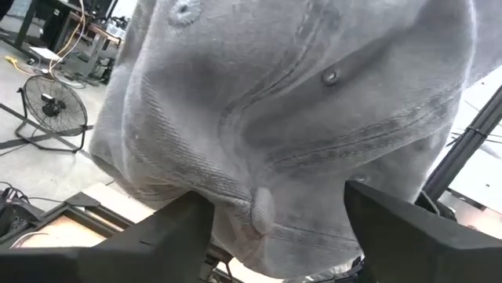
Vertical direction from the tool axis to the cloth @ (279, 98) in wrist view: up
